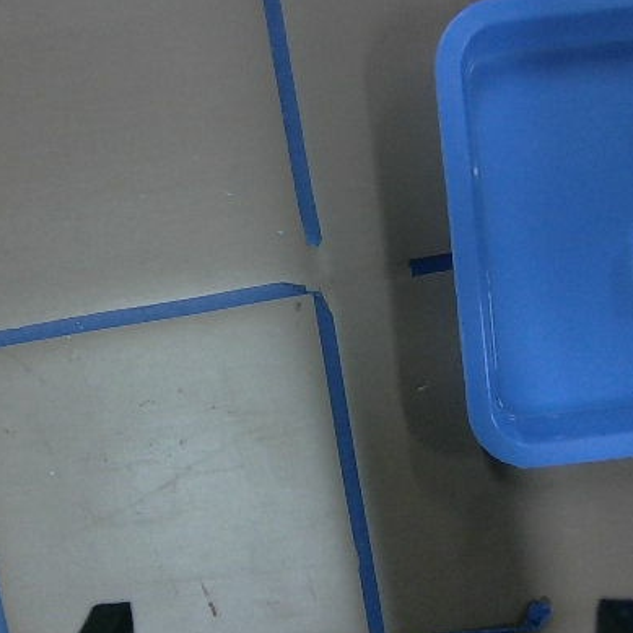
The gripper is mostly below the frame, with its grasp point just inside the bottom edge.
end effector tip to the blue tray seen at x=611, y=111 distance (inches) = 15.1
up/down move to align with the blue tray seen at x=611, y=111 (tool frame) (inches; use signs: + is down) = -6.4
